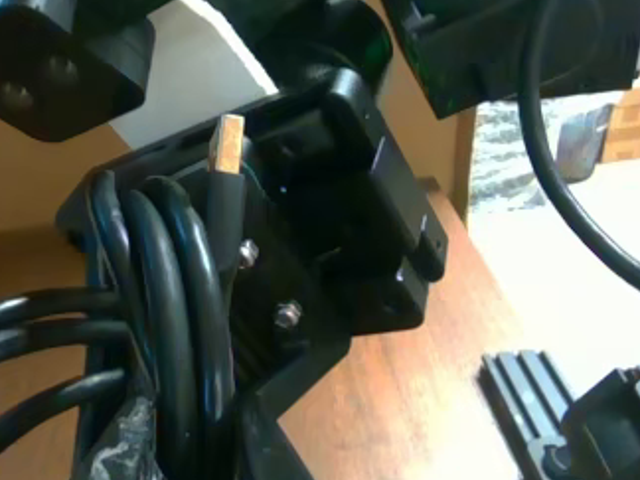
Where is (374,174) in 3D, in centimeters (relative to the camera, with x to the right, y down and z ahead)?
(1.3, -1.7, 16.5)

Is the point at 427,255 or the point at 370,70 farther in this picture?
the point at 370,70

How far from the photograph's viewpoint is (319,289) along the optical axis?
177 millimetres

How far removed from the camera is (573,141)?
2.249 metres

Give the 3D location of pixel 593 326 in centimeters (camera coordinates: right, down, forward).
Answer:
(67.1, 21.4, 175.8)

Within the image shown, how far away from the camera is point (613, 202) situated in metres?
2.254

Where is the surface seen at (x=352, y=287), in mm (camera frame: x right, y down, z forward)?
(8, 12, 177)

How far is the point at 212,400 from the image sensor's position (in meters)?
0.092

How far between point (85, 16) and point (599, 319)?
1.825 meters

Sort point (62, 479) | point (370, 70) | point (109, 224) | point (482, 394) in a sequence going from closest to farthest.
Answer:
point (109, 224)
point (370, 70)
point (62, 479)
point (482, 394)

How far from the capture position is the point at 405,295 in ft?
0.574

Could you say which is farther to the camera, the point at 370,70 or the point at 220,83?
the point at 370,70

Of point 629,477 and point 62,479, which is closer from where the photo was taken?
point 629,477

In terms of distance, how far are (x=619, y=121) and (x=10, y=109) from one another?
2455 mm

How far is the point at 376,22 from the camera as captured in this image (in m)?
0.246

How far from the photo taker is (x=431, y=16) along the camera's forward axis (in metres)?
0.215

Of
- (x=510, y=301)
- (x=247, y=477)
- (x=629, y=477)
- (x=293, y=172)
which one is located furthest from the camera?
(x=510, y=301)

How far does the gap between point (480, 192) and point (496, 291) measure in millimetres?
1518

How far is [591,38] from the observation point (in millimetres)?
217

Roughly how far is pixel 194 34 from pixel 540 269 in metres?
1.927

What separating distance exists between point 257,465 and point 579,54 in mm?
191

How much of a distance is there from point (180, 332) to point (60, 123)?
0.092 meters

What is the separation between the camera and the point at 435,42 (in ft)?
0.696
